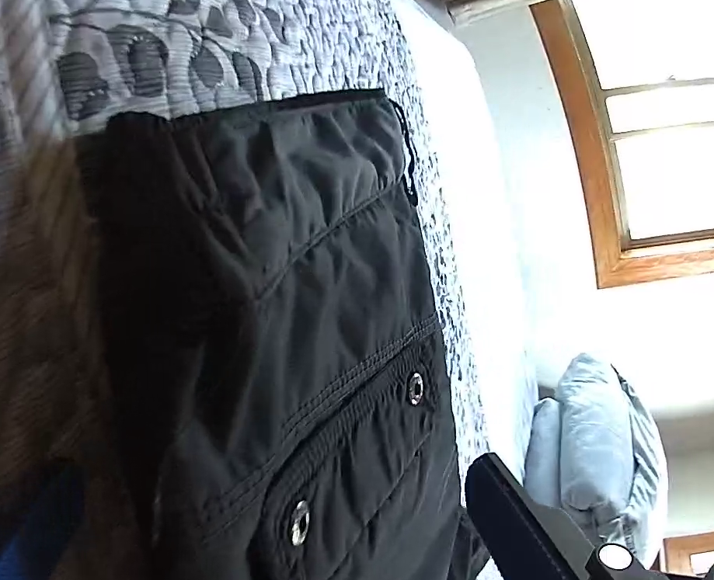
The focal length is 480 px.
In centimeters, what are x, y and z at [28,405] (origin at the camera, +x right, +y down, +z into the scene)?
(-8.0, 2.8, 9.5)

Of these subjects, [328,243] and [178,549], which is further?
[328,243]

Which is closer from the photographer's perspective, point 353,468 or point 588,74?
point 353,468

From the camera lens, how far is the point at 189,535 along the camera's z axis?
0.262ft

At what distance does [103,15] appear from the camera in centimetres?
12.4

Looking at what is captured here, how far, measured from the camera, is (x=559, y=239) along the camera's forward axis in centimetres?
211.2

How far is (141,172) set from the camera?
8.9cm

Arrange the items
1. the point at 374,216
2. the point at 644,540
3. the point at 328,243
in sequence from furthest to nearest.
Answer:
1. the point at 644,540
2. the point at 374,216
3. the point at 328,243

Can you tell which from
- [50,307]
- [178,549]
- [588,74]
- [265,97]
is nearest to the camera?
[178,549]

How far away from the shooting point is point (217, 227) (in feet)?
0.295

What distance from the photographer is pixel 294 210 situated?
4.56 inches

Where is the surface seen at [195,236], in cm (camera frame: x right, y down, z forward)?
(-3.1, -1.1, 8.7)

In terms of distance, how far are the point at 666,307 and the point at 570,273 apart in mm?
578

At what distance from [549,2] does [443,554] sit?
7.352 feet

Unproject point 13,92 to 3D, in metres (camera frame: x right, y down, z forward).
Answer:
(-0.090, -0.057, 0.096)

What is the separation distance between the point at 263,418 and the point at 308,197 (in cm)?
6.0

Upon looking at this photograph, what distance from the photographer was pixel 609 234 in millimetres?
2056

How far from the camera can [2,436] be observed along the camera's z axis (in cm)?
8.7

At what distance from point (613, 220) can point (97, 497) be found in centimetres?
235.2

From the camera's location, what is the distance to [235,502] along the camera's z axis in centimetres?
9.1

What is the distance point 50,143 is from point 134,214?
0.166 ft

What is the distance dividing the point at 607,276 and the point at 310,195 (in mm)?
2357

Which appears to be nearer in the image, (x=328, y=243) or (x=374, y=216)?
(x=328, y=243)
